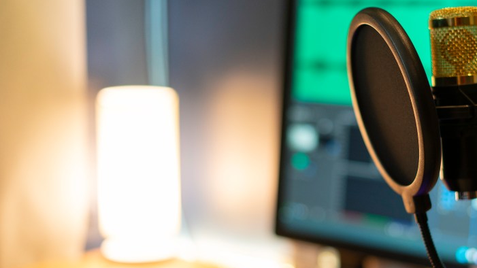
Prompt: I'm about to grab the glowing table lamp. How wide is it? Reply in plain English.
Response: In reality, the glowing table lamp is 12.0 centimetres wide.

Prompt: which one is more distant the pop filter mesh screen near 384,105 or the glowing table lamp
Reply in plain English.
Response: In this photo, of the pop filter mesh screen near 384,105 and the glowing table lamp, the more distant one is the glowing table lamp.

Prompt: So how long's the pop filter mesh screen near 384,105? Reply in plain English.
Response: The physical length of the pop filter mesh screen near 384,105 comes to roughly 13.7 centimetres.

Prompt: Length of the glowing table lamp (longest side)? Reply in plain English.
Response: The longest visible dimension of the glowing table lamp is 26.2 centimetres.

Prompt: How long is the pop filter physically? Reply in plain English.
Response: The object referred to as the pop filter is roughly 17.2 centimetres long.

